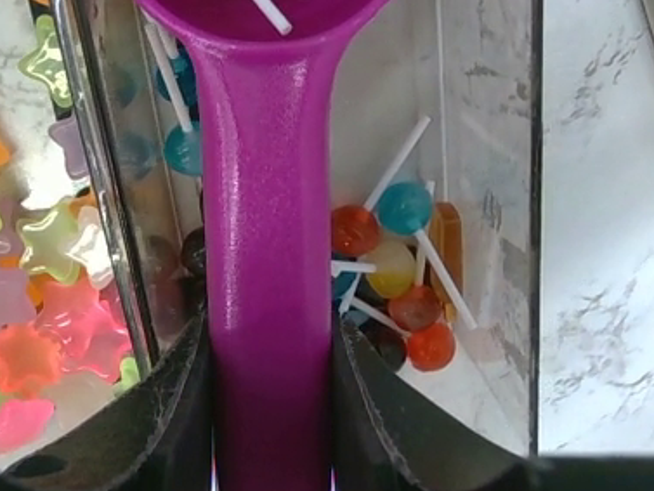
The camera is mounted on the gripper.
pixel column 412, row 221 depth from viewpoint (inches): 7.2
greater camera distance (pixel column 316, row 198, pixel column 412, row 405): pixel column 316, row 198
more distant of pixel column 273, row 465 / pixel column 28, row 365: pixel column 28, row 365
